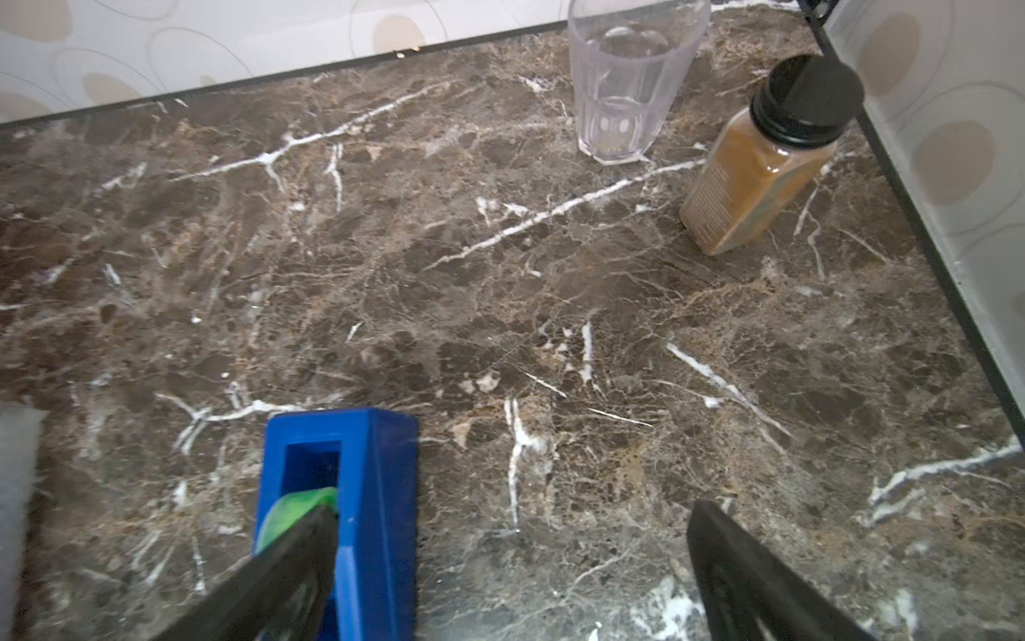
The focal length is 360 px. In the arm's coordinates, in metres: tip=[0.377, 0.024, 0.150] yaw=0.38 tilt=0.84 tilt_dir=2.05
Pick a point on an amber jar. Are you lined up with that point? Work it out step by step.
Amber jar: pixel (759, 166)
Spot straight below the gripper: (536, 493)
Offset right in the image ≈ 0.122 m
Offset up in the image ≈ 0.151 m
Image right, in the arm's axes = (cos(yaw), sin(yaw)) = (cos(0.38), sin(0.38)) = (0.929, 0.371)
Image up, in the arm's axes = (-sin(yaw), cos(yaw)) = (-0.371, 0.929)
Move = offset right × image right + offset up × image up = 0.122 × (0.929, 0.371) + 0.151 × (-0.371, 0.929) = (0.057, 0.186) m
New position = tip + move = (0.377, 0.024) + (0.057, 0.186) = (0.434, 0.210) m
Distance to move = √(0.057² + 0.186²) = 0.195 m
Lined up (within 0.02 m)? 0.195 ≥ 0.02, so no
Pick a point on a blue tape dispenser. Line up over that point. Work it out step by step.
Blue tape dispenser: pixel (360, 500)
Spot straight below the gripper: (536, 493)
Offset right in the image ≈ -0.082 m
Offset up in the image ≈ -0.002 m
Image right, in the arm's axes = (cos(yaw), sin(yaw)) = (cos(0.38), sin(0.38)) = (0.929, 0.371)
Image up, in the arm's axes = (-sin(yaw), cos(yaw)) = (-0.371, 0.929)
Move = offset right × image right + offset up × image up = -0.082 × (0.929, 0.371) + (-0.002) × (-0.371, 0.929) = (-0.075, -0.032) m
New position = tip + move = (0.377, 0.024) + (-0.075, -0.032) = (0.302, -0.008) m
Distance to move = √((-0.075)² + (-0.032)²) = 0.082 m
Lined up already (within 0.02 m)? 0.082 ≥ 0.02, so no
